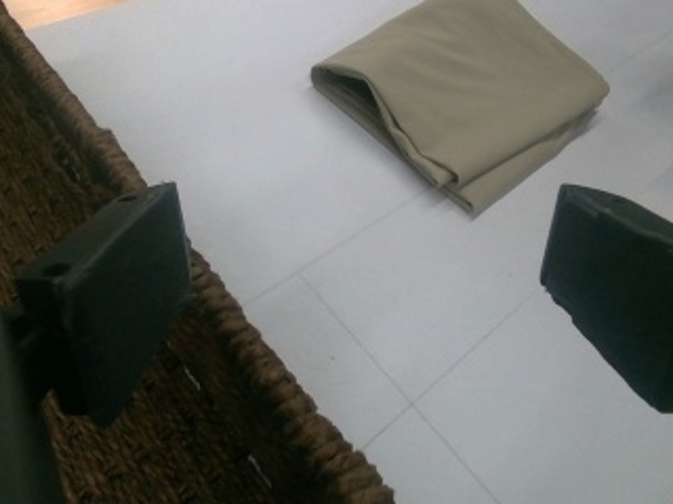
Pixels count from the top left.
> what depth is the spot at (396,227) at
The camera sees the spot at (396,227) at a depth of 27.8 centimetres.
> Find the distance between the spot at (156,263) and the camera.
The spot at (156,263) has a depth from the camera of 8.7 centimetres.
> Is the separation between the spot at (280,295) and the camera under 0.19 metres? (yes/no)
No
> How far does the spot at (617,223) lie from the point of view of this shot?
Seen from the camera, the spot at (617,223) lies at a depth of 8.0 centimetres.
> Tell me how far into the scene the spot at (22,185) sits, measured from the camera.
Seen from the camera, the spot at (22,185) lies at a depth of 26.4 centimetres.
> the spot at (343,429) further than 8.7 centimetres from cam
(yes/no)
Yes
